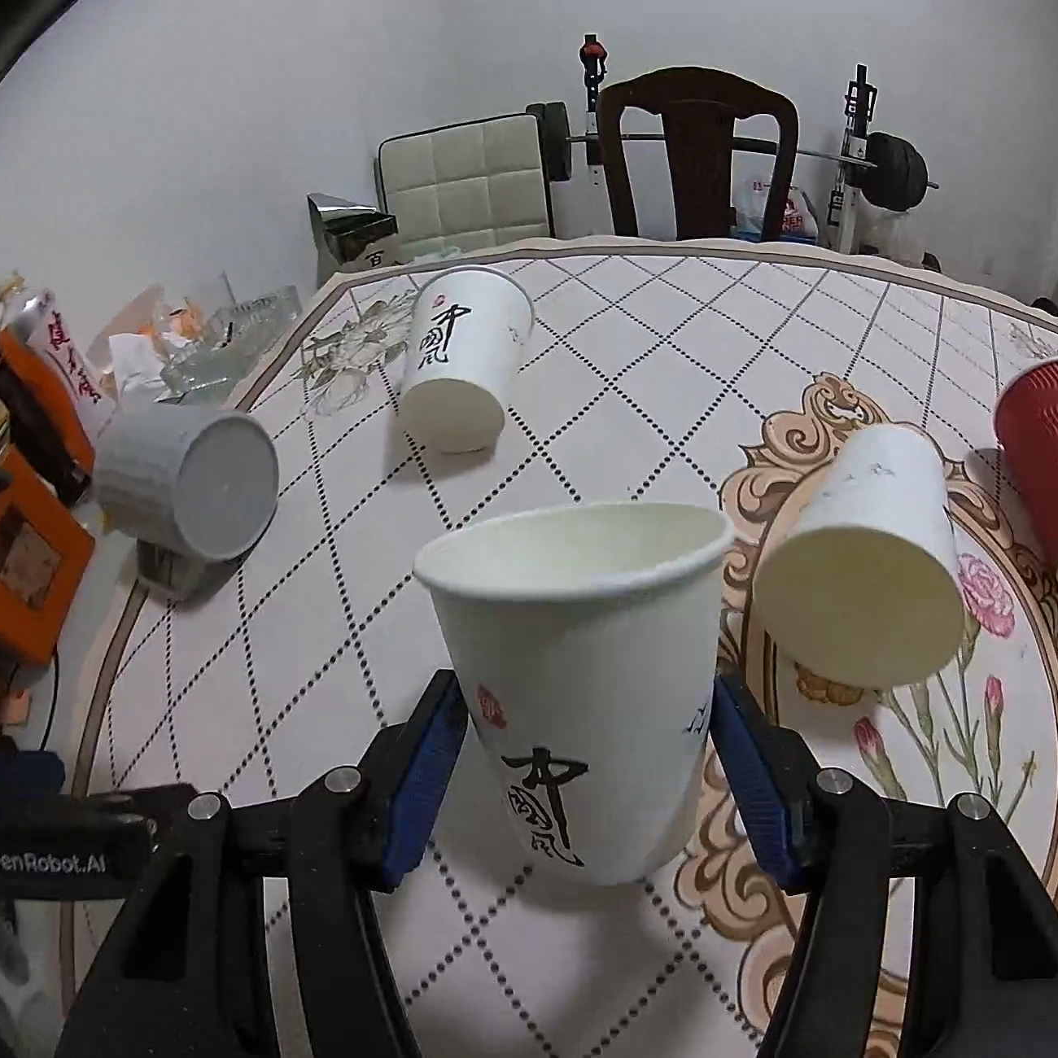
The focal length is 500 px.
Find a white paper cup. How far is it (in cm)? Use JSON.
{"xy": [579, 618], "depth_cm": 7.8}
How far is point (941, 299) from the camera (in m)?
0.351
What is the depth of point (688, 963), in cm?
11.4
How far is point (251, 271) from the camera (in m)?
0.567
